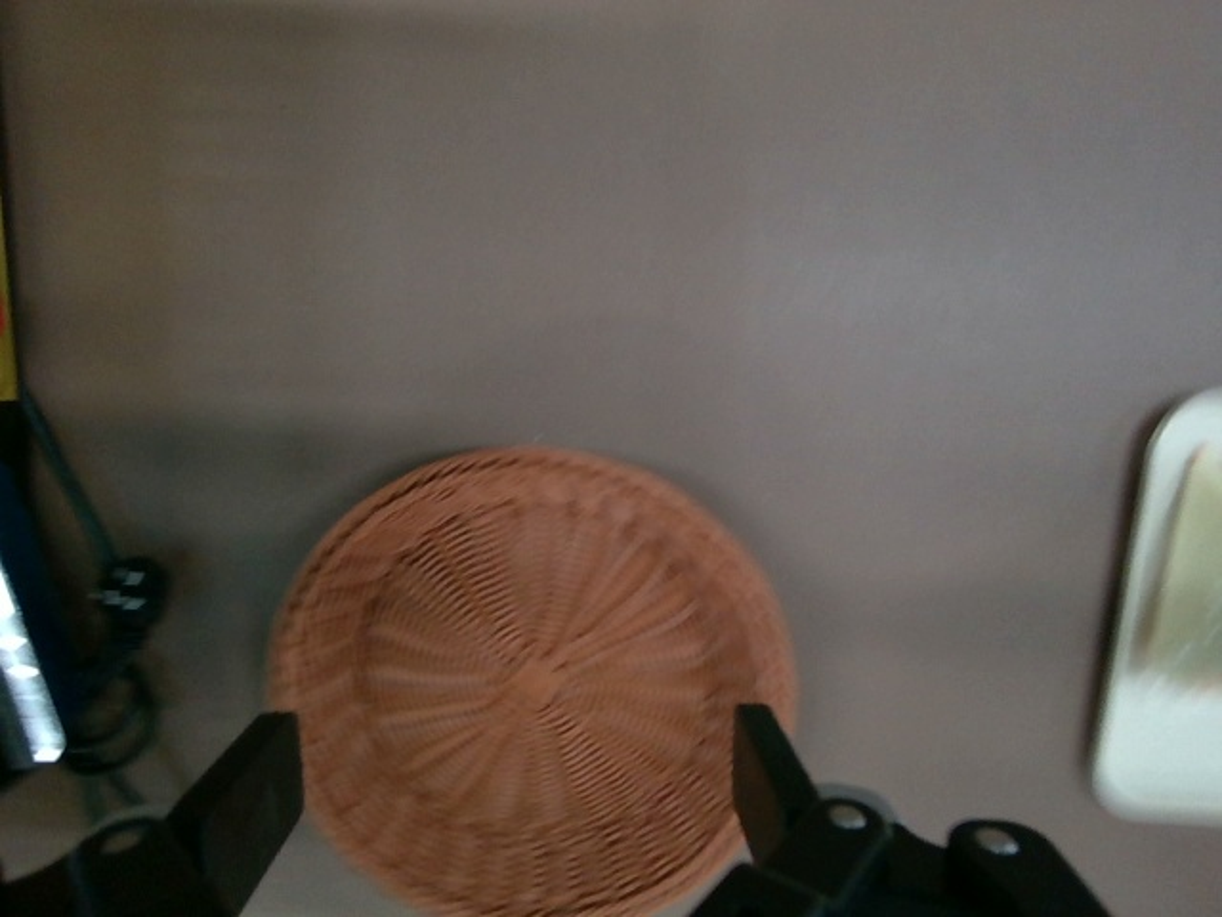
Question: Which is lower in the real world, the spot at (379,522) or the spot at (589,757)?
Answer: The spot at (589,757)

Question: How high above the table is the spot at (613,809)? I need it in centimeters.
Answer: ~2.3 cm

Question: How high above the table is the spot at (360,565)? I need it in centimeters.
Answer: ~3.5 cm

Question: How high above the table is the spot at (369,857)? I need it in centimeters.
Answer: ~5.5 cm

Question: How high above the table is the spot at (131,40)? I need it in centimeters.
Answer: ~0.0 cm

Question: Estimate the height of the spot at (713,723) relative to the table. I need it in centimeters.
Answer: ~2.2 cm

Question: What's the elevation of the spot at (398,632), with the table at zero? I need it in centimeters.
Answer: ~1.6 cm

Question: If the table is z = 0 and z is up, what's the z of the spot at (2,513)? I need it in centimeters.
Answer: ~6.0 cm

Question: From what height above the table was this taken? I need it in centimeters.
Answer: ~44.2 cm

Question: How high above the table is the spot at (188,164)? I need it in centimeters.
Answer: ~0.0 cm

